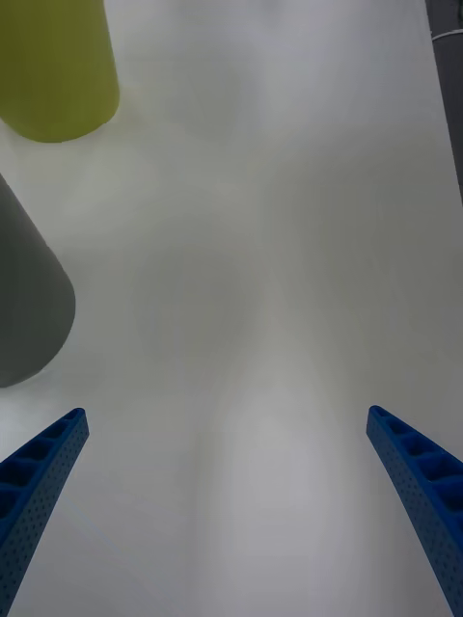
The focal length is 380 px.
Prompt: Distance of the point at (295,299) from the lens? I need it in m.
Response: 0.411 meters.

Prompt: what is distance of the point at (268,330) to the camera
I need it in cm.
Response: Its depth is about 39.8 centimeters.

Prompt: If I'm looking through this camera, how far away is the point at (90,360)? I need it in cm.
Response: I'd estimate 38.5 centimeters.

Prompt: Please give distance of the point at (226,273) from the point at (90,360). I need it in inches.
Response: Somewhere around 6.7 inches.

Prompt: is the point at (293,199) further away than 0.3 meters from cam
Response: Yep

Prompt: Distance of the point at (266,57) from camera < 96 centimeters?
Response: Yep

